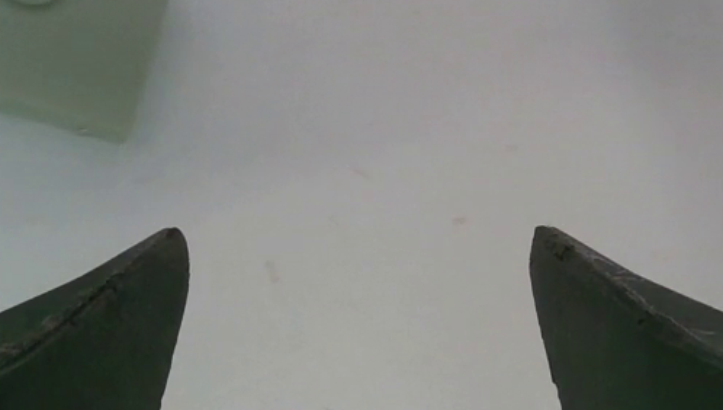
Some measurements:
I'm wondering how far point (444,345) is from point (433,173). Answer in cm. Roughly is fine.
9 cm
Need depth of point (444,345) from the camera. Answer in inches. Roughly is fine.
12 in
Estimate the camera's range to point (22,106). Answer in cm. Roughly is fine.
24 cm
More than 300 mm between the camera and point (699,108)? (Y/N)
Y
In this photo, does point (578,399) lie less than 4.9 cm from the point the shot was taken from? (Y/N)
N
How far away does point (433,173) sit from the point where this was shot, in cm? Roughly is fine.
33 cm
